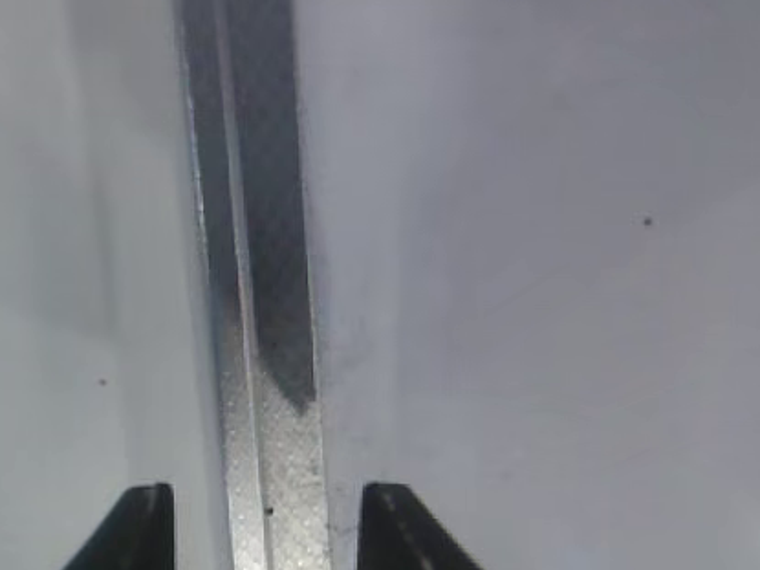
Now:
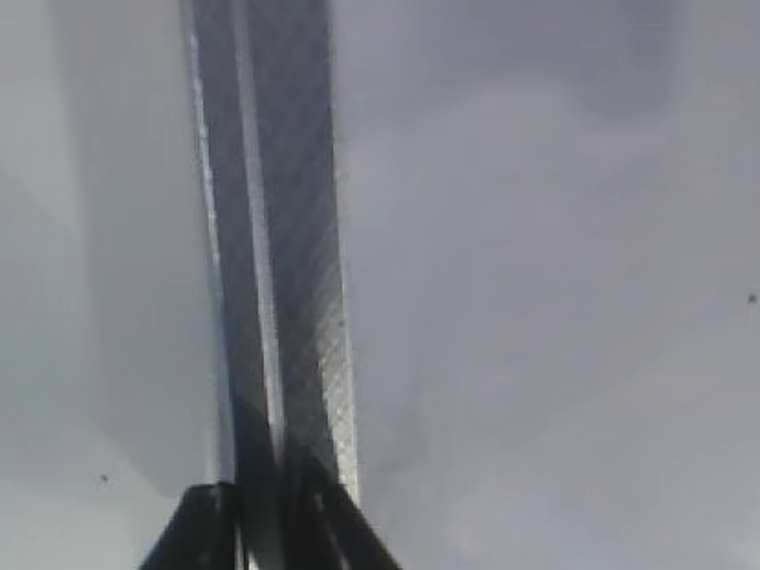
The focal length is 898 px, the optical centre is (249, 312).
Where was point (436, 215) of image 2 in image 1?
[389, 162]
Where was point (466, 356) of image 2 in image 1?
[416, 287]
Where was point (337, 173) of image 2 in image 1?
[303, 122]
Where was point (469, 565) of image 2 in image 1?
[422, 476]
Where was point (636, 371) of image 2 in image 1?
[565, 303]
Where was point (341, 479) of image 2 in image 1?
[308, 393]
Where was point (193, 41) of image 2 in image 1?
[181, 9]
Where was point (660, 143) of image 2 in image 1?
[579, 103]
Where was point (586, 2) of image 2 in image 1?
out of view
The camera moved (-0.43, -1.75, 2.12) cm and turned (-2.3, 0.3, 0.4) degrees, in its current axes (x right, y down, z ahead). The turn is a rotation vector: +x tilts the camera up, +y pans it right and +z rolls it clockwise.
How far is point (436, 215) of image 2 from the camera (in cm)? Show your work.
Match in image 1: (389, 162)
Lens distortion: small
With the camera's turn undone = (389, 162) rotated by (2.3, -0.3, -0.4) degrees = (384, 124)
Disparity in y = 124 - 215 = -91 px
Pixels from centre = 124 - 312 = -188 px
Depth = (focal length × move down - pixels from centre × move ahead) / disparity = (898 × (-1.75) - (-188) × 2.12) / (-91) = (-1571.5 - (-398.56)) / (-91) = -1172.94 / (-91) = 12.9 cm
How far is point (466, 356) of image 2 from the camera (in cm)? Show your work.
Match in image 1: (416, 287)
Lens distortion: small
With the camera's turn undone = (416, 287) rotated by (2.3, -0.3, -0.4) degrees = (411, 250)
Disparity in y = 250 - 356 = -106 px
Pixels from centre = 250 - 312 = -62 px
Depth = (focal length × move down - pixels from centre × move ahead) / disparity = (898 × (-1.75) - (-62) × 2.12) / (-106) = (-1571.5 - (-131.44)) / (-106) = -1440.06 / (-106) = 13.6 cm
